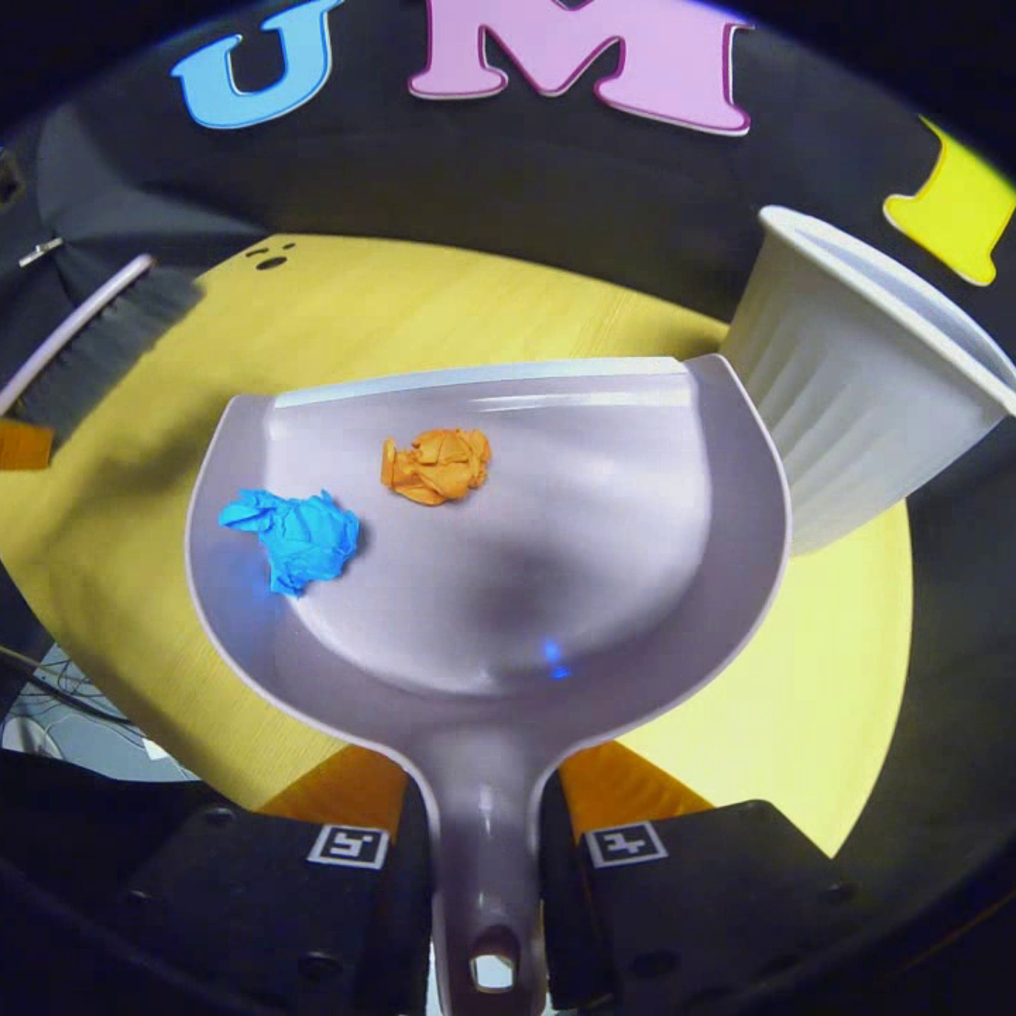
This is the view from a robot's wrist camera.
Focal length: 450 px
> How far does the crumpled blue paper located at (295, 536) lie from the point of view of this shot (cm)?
About 16 centimeters.
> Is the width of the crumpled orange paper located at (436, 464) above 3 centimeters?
yes
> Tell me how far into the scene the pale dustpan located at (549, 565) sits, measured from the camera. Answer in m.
Its depth is about 0.16 meters.
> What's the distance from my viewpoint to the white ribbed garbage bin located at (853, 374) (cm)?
It's about 13 centimeters away.
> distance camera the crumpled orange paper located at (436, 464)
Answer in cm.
It's 17 centimeters away.
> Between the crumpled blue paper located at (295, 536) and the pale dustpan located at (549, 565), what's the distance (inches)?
Just about 4 inches.
